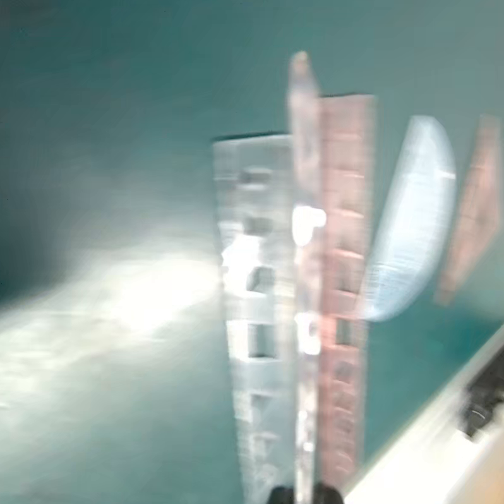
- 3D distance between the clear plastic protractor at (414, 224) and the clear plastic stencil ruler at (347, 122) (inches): 3
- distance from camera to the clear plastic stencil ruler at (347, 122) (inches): 7
